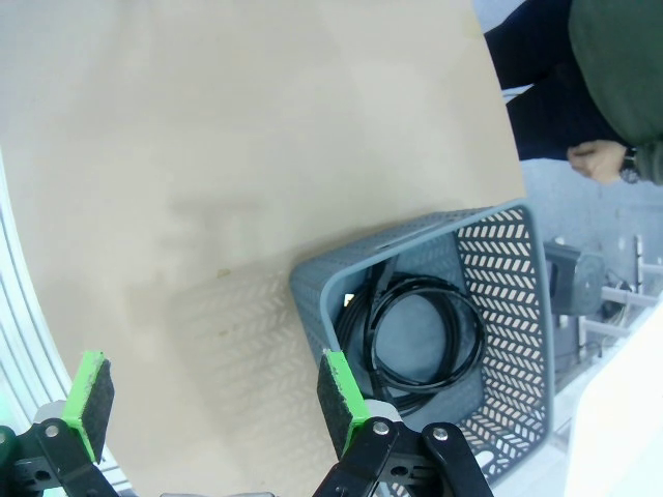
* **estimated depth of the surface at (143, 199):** 315 mm.
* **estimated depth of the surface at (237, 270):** 351 mm.
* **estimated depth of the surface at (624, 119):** 454 mm.
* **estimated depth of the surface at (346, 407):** 103 mm.
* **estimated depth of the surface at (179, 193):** 326 mm.
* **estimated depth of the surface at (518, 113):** 715 mm.
